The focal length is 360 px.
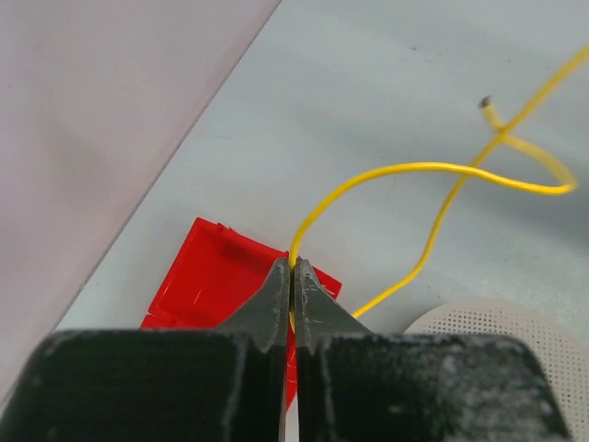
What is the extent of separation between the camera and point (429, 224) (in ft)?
1.457

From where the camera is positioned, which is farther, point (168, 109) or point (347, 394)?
point (168, 109)

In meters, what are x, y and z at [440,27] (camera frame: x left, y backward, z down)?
(-0.209, -0.521, -0.288)

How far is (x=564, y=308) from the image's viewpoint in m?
0.391

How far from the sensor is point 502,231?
42.6cm

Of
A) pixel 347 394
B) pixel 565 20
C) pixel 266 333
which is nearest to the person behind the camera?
pixel 347 394

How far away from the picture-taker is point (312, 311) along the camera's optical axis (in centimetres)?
9.1

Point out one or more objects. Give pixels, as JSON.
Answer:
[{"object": "cable", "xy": [414, 166]}]

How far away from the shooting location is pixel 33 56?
33.4cm

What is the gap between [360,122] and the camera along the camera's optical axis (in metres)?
0.501

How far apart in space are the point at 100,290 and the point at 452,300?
0.464 m

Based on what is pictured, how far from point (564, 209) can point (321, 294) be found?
44.2 cm

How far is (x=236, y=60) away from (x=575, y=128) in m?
0.486

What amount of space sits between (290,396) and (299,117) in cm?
46.9

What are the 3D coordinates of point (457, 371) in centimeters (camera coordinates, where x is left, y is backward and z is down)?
(-1.5, -3.2, 1.3)

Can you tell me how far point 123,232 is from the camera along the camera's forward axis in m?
0.520

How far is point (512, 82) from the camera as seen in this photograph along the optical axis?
0.477m

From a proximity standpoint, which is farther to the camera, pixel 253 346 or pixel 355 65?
pixel 355 65
